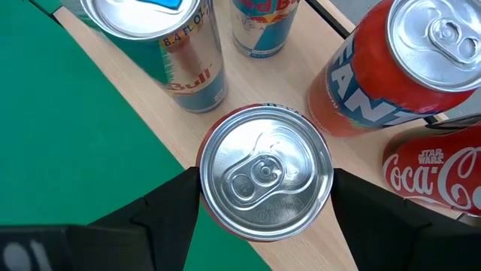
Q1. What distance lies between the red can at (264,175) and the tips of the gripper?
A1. 1.6 cm

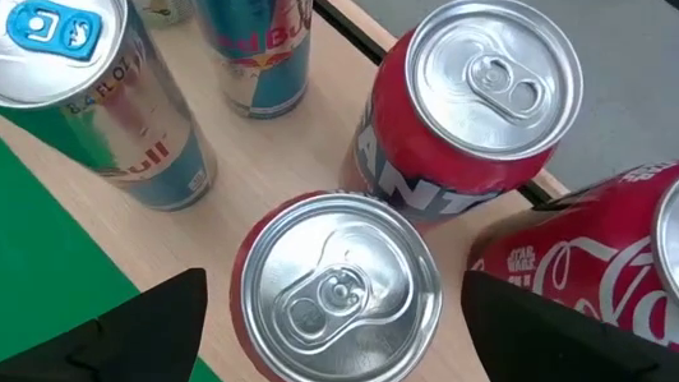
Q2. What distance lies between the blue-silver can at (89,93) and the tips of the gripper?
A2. 8.5 cm

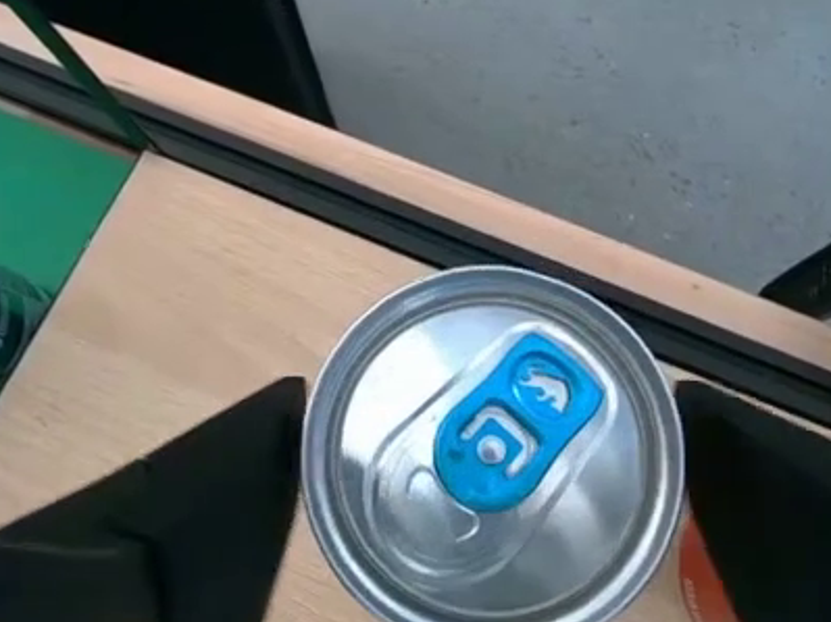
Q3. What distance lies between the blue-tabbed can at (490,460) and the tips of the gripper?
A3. 2.4 cm

